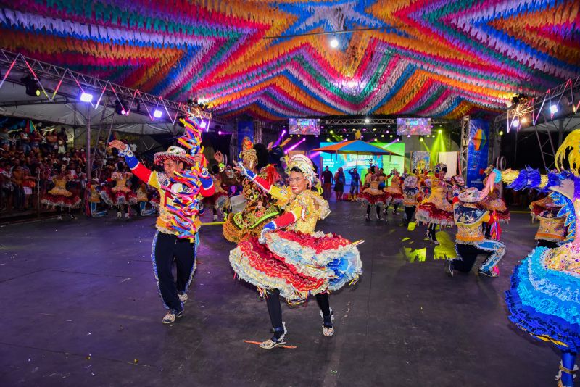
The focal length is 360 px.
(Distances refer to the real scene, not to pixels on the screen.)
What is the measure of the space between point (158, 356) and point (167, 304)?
0.73 m

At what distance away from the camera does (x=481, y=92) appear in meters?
13.5

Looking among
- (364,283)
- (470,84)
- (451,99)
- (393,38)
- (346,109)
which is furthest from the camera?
(346,109)

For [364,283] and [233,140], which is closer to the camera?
[364,283]

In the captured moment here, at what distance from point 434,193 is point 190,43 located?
6.91m

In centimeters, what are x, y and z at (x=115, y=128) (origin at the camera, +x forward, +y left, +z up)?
(1938, 946, 352)

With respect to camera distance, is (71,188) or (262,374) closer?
(262,374)

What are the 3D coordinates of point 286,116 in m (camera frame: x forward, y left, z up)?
(21.03, 0.23, 4.55)

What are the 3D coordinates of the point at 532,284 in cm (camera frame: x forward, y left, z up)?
(246, -167, -63)

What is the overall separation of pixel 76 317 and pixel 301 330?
97.9 inches

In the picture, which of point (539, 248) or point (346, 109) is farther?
point (346, 109)

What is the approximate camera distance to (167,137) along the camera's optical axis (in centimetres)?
2102

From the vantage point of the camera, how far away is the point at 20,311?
4.05 metres

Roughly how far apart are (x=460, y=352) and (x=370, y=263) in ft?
10.1

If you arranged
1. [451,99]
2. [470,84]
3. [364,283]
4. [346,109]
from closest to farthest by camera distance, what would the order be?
[364,283], [470,84], [451,99], [346,109]

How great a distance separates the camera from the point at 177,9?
692cm

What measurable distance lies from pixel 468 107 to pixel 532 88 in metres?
5.05

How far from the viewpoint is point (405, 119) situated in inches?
758

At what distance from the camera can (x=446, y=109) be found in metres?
17.7

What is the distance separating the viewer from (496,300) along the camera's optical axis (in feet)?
15.2

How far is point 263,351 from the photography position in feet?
10.7

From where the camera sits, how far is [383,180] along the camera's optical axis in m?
11.4

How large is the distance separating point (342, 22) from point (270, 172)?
15.4 feet
